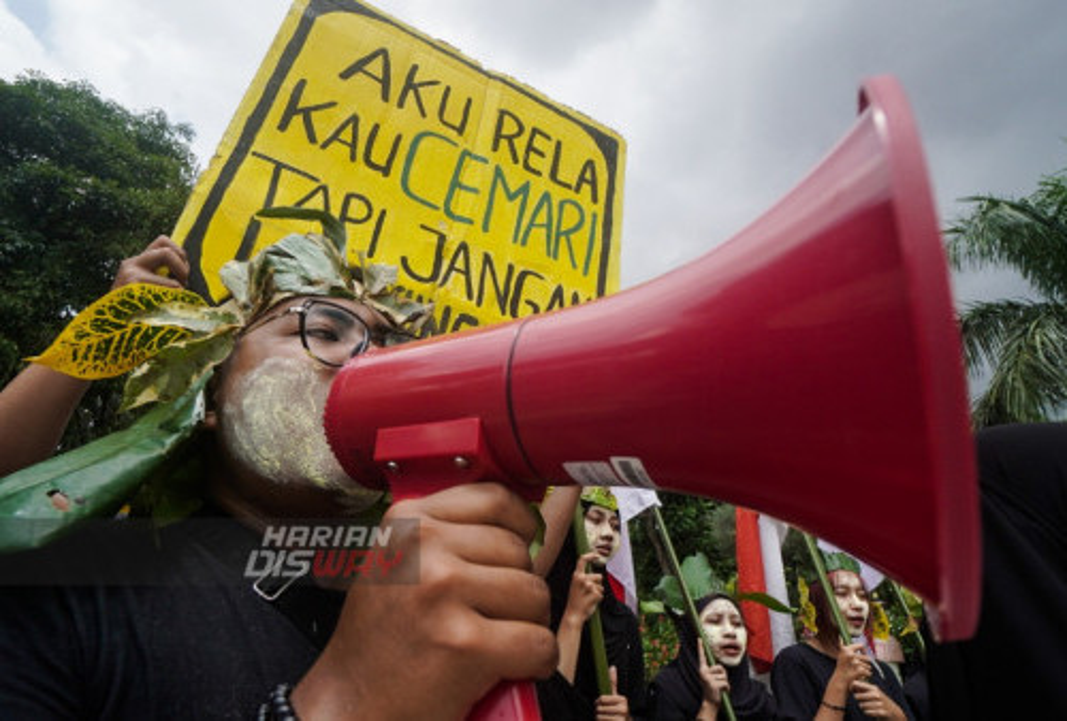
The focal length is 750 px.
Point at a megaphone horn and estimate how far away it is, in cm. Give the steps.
Pixel: (730, 378)
Endpoints: (327, 417), (961, 359)
Span in pixels = √((961 - 327)² + (417 - 359)²) = 637 px
Physical span ≈ 33.0 cm
Depth = focal length × physical span / span in pixels = 750 × 33.0 / 637 = 38.9 cm
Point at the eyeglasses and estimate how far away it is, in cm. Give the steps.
Pixel: (327, 331)
Endpoints: (265, 316), (370, 344)
Span in pixels = √((370 - 265)² + (344 - 316)²) = 109 px
Physical span ≈ 8.4 cm
Depth = focal length × physical span / span in pixels = 750 × 8.4 / 109 = 57.8 cm
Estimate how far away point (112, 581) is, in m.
0.474
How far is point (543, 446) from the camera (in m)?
0.450
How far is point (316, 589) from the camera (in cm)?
53.8
